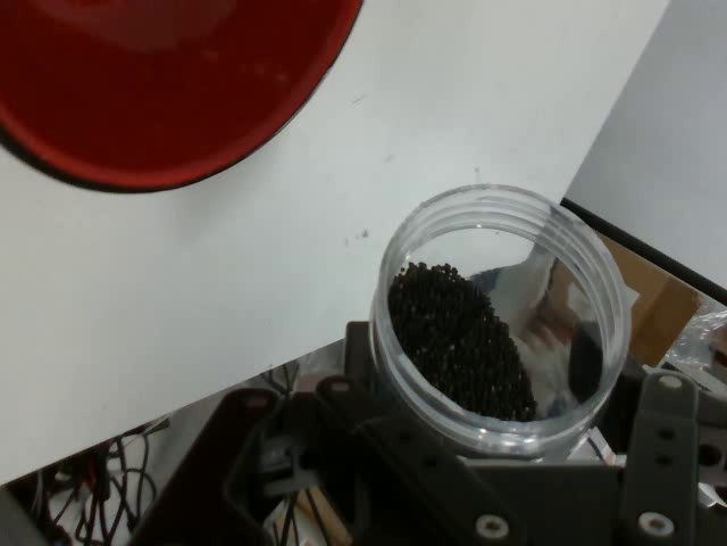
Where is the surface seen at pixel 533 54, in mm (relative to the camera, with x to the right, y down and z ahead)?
(130, -169, 535)

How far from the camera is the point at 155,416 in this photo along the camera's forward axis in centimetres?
41.9

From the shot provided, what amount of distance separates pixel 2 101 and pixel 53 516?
65.0cm

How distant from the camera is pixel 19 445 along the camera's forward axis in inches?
13.48

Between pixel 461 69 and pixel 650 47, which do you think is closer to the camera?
pixel 461 69

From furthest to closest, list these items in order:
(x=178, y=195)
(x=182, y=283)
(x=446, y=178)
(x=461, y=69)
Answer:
1. (x=446, y=178)
2. (x=461, y=69)
3. (x=182, y=283)
4. (x=178, y=195)

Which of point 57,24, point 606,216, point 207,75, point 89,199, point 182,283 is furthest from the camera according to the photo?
point 606,216

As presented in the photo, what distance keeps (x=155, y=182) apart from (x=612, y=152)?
1.047 meters

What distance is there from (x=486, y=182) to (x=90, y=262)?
383 mm

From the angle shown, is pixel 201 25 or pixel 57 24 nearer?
pixel 57 24

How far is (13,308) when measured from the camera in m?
0.294

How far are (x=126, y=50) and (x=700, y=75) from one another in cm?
100.3

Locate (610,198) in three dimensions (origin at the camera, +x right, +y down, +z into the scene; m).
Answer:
(0.415, -0.125, 1.167)

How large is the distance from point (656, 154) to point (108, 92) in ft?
3.399

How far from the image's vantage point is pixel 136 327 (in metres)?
0.360

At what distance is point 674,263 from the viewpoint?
2.943ft

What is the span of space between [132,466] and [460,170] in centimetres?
52.4

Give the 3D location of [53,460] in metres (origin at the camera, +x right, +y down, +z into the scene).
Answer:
(-0.165, 0.099, 0.367)

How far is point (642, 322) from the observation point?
51.54 inches

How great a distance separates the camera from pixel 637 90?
1.096 meters

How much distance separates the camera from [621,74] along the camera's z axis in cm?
72.2

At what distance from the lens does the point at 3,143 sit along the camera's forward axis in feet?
0.613

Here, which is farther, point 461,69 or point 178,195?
point 461,69
